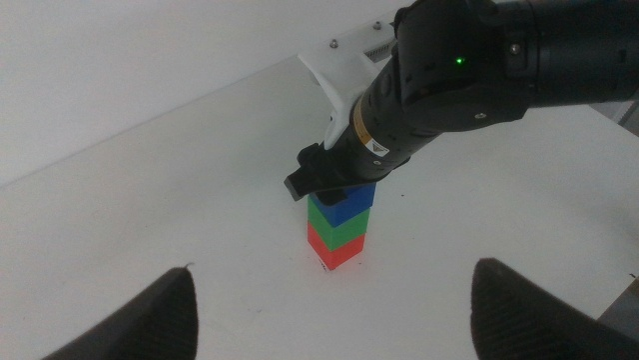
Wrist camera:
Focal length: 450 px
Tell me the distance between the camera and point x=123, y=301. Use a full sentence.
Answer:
As far as I can tell, point x=123, y=301 is 53.2cm from the camera.
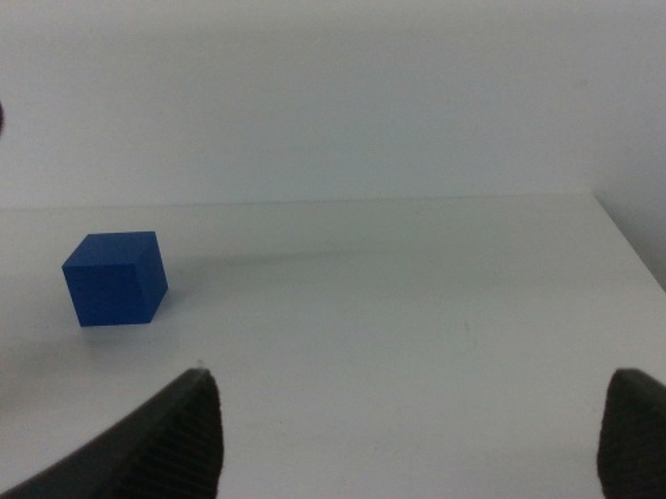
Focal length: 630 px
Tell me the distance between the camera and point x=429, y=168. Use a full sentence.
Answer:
As far as I can tell, point x=429, y=168 is 62.6cm from the camera.
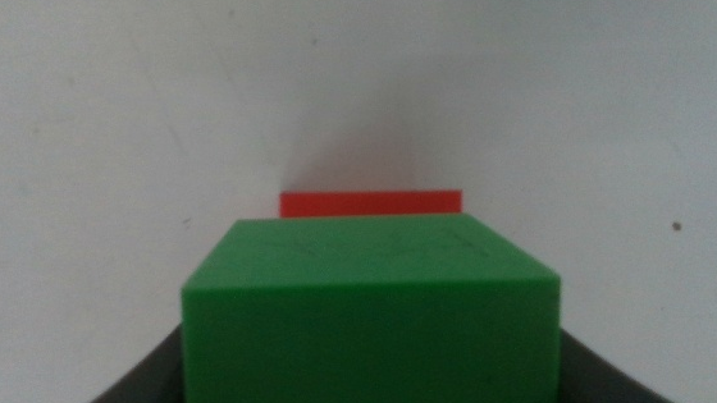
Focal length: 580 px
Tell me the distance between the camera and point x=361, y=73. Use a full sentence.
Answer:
As far as I can tell, point x=361, y=73 is 20.2cm from the camera.
